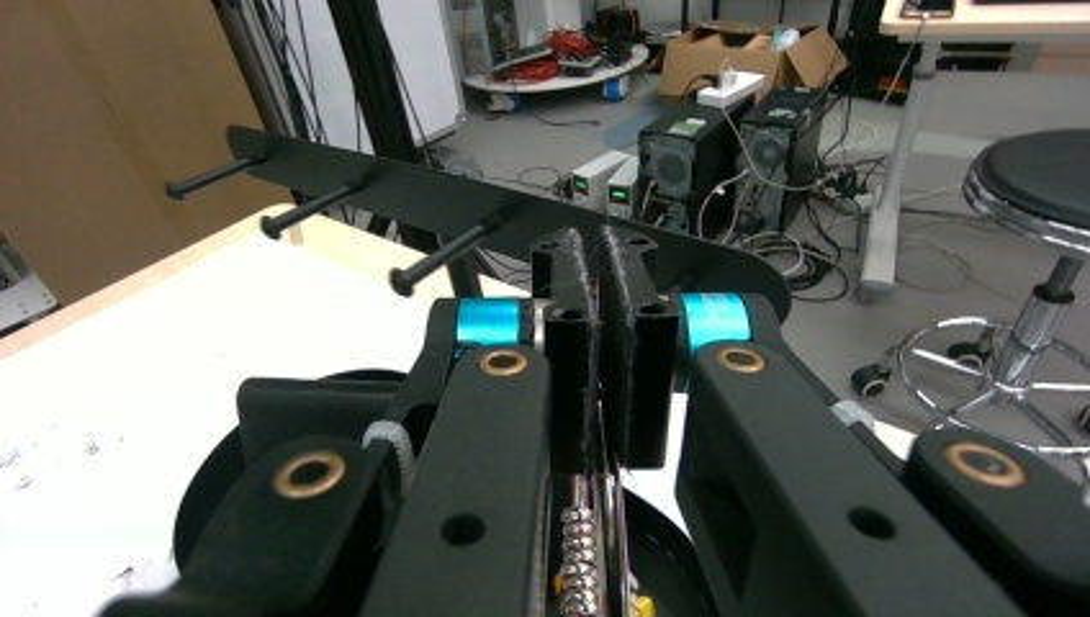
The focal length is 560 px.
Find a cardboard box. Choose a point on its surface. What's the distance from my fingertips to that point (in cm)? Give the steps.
Where the fingertips would meet: at (588, 350), depth: about 11.2 cm
Cardboard box: at (715, 44), depth: about 231.4 cm
Forward = object depth - fingertip depth = 231.4 - 11.2 = 220.2 cm
Right of the fingertips: about 71.0 cm
Down from the fingertips: about -111.2 cm
Total distance = sqrt(forward^2 + right^2 + down^2) = sqrt(220.2^2 + 71.0^2 + (-111.2)^2) = 256.7 cm
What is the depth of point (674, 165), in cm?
144.1
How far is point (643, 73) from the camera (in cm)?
297.2
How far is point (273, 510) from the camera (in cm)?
5.4
